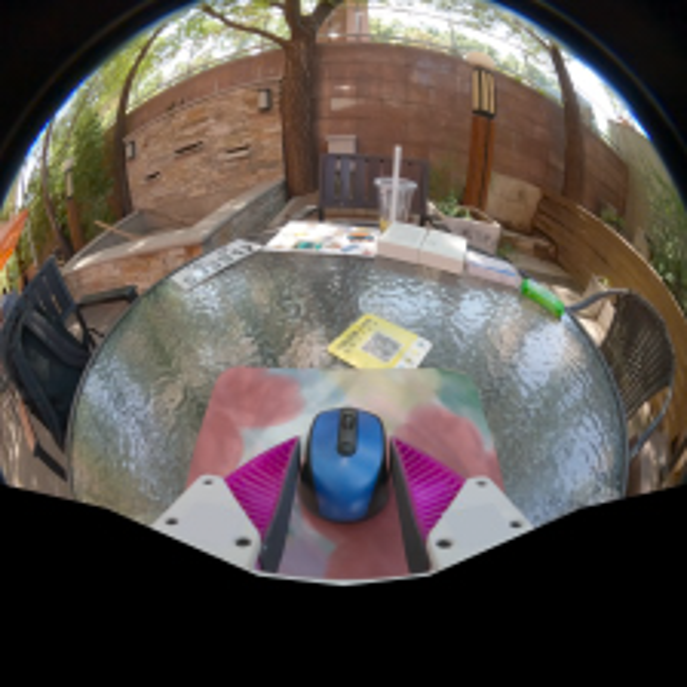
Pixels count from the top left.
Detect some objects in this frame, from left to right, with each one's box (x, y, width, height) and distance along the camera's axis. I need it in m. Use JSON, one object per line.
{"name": "floral mouse pad", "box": [187, 368, 316, 212], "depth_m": 0.224}
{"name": "blue computer mouse", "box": [301, 408, 89, 113], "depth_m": 0.147}
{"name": "black patio chair", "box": [319, 153, 110, 71], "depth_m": 1.008}
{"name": "yellow QR code card", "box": [328, 316, 104, 52], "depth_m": 0.293}
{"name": "clear plastic cup", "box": [374, 178, 43, 52], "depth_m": 0.464}
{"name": "white box", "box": [377, 221, 49, 43], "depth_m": 0.436}
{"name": "white box", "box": [420, 230, 46, 43], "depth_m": 0.414}
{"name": "white box", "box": [466, 251, 55, 37], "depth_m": 0.405}
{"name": "green marker", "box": [521, 279, 43, 40], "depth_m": 0.361}

